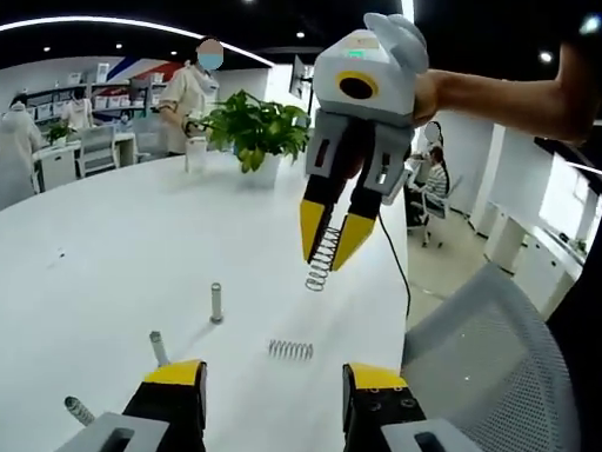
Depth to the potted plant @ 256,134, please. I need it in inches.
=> 28.9 in.
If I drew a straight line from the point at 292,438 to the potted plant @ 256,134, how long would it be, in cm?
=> 75.6 cm.
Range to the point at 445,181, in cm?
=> 245.1 cm.
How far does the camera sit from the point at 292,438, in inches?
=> 6.6 in.
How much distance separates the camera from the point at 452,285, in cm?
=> 206.7 cm.
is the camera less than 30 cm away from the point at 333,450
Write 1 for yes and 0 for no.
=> 1
